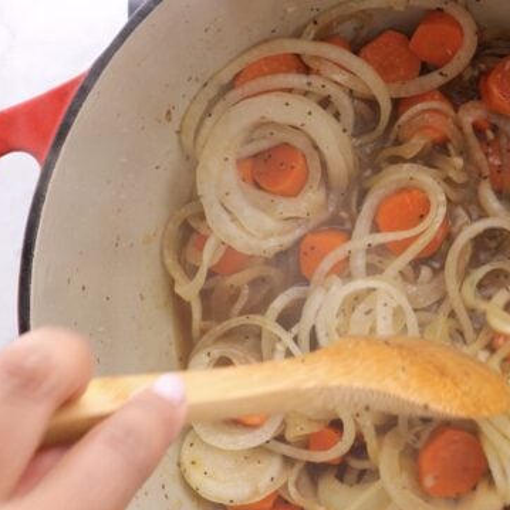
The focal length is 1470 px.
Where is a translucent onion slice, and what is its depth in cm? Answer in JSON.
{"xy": [230, 472], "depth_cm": 51.6}
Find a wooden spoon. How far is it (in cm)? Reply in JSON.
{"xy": [306, 388], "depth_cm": 44.2}
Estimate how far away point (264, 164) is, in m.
0.523
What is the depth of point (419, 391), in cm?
46.3
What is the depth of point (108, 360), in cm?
50.4
